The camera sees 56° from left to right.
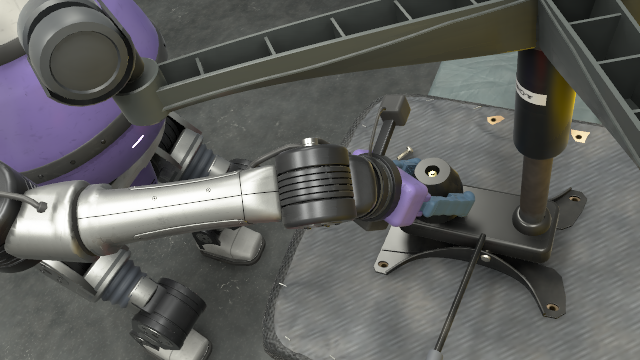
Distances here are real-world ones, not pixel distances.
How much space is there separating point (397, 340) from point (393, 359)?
0.022 meters

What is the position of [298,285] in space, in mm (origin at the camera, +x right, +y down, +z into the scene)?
(-27, 131, 745)

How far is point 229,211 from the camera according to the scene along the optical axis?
52.6 centimetres

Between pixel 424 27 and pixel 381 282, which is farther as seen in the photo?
pixel 381 282

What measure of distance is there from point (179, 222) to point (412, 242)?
0.323m

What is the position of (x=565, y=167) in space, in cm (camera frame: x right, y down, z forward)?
(31.7, -1.6, 77.2)

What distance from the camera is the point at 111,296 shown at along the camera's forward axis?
126.7 centimetres

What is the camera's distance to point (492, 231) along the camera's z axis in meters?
0.683

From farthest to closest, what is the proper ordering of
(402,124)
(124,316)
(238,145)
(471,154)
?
(238,145) > (124,316) > (471,154) > (402,124)

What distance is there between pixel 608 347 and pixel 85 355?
1.457 m

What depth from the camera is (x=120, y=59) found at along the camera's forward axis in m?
0.337

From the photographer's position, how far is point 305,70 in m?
0.396

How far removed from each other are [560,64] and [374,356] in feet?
1.294

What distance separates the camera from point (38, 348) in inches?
67.83

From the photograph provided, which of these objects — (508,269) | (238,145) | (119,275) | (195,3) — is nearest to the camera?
(508,269)

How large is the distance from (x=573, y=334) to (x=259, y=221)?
1.194ft

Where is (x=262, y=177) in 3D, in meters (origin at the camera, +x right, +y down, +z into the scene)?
(-0.051, -0.002, 0.530)

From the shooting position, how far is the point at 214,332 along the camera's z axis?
1635 millimetres

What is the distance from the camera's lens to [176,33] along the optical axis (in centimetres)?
256.1

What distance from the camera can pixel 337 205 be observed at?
514mm

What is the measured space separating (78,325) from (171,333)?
624 mm

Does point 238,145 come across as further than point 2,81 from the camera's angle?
Yes

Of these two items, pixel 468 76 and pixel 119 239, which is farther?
pixel 468 76
